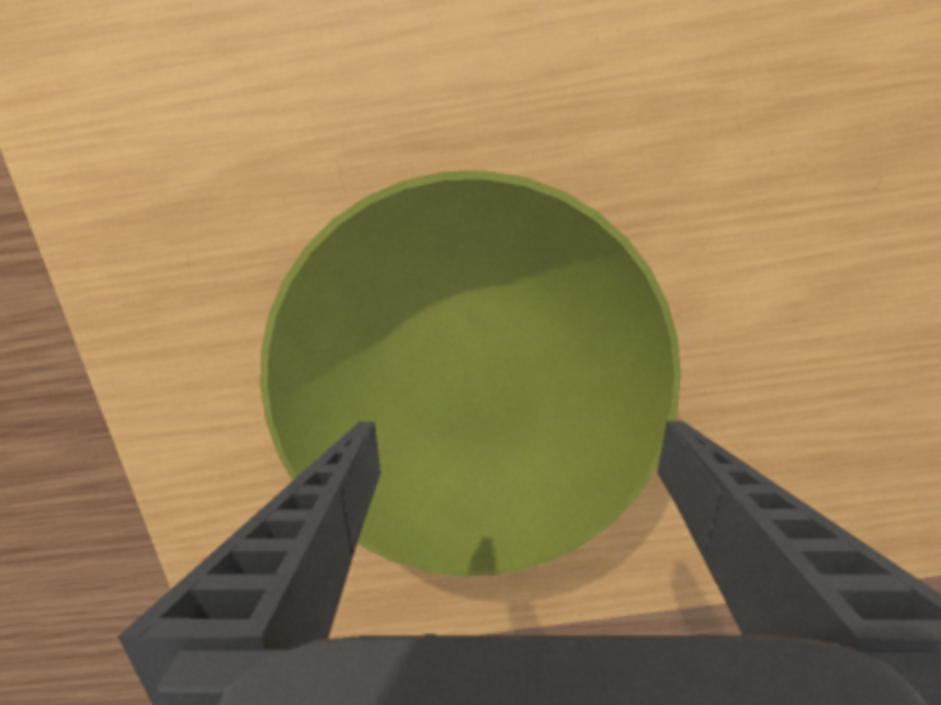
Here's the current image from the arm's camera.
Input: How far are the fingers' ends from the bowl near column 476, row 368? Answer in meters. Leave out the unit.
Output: 0.100
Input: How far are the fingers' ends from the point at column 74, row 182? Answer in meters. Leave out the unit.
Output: 0.237
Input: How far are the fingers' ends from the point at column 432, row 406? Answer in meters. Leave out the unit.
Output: 0.107
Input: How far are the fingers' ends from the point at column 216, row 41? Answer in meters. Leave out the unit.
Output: 0.214
